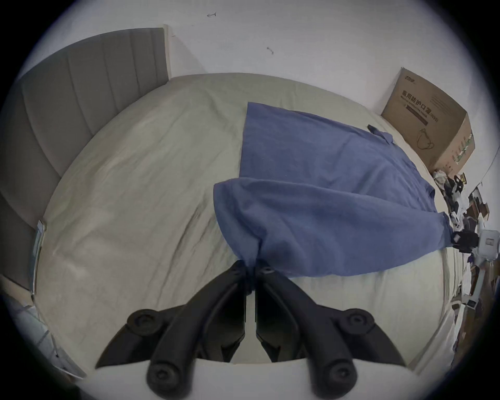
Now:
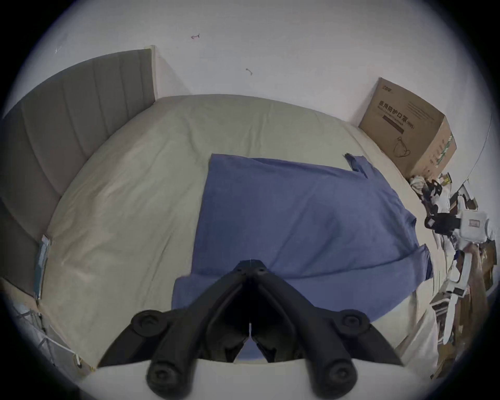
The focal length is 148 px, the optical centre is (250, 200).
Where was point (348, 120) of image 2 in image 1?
[371, 108]
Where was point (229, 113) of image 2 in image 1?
[253, 87]
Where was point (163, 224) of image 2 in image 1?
[182, 201]
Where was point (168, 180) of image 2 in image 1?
[189, 147]
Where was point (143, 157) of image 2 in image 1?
[157, 126]
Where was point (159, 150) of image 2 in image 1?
[176, 118]
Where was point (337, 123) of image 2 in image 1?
[362, 108]
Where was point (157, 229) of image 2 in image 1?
[172, 207]
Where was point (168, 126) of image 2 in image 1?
[185, 97]
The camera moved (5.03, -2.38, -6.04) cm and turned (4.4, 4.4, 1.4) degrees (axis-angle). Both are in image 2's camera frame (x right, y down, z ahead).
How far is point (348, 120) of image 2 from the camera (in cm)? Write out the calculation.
In image 1: (371, 108)
Lens distortion: too large to triangulate
Estimated depth ≈ 87.3 cm
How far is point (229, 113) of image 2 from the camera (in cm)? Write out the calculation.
In image 1: (253, 87)
Lens distortion: too large to triangulate
Estimated depth ≈ 52.1 cm
